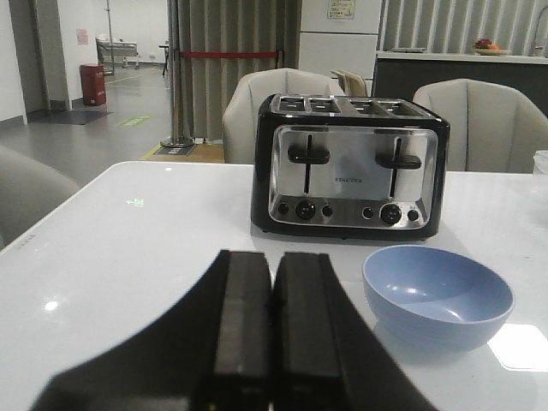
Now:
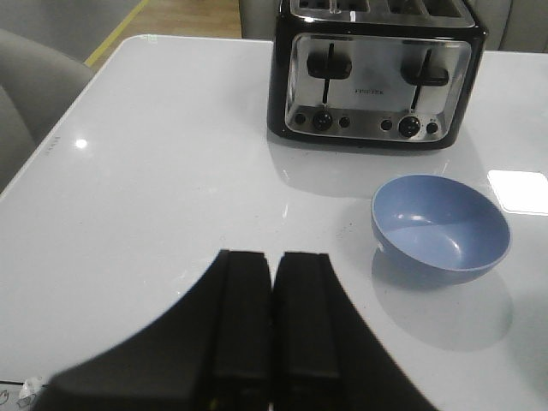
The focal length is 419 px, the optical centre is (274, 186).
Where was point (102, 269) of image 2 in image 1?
[61, 351]
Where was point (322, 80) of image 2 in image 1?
[303, 169]
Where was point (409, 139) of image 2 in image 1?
[392, 227]
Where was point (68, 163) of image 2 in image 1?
[40, 256]
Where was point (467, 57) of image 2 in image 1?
[434, 144]
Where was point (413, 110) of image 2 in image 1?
[392, 197]
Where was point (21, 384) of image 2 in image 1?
out of view
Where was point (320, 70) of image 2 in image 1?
[301, 157]
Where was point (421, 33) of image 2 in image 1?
[390, 124]
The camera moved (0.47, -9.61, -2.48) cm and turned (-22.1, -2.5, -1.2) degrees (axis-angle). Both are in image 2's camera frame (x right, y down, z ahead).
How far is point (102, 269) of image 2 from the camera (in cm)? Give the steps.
Same point in image 1: (61, 351)
Lens distortion: small
With the camera's turn undone = (61, 351) rotated by (22.1, 2.5, 1.2) degrees = (95, 176)
Disparity in y = 176 − 269 = -93 px
Pixels from centre = 176 − 186 = -10 px
Depth = (focal length × move down − pixels from centre × move ahead) / disparity = (419 × (-9.61) − (-10) × (-2.48)) / (-93) = (-4026.59 − 24.8) / (-93) = -4051.39 / (-93) = 43.6 cm
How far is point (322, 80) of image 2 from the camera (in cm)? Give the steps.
Same point in image 1: (303, 169)
Lens distortion: small
With the camera's turn undone = (303, 169) rotated by (22.1, 2.5, 1.2) degrees = (328, -4)
Disparity in y = -4 − 80 = -84 px
Pixels from centre = -4 − 186 = -190 px
Depth = (focal length × move down − pixels from centre × move ahead) / disparity = (419 × (-9.61) − (-190) × (-2.48)) / (-84) = (-4026.59 − 471.2) / (-84) = -4497.79 / (-84) = 53.5 cm
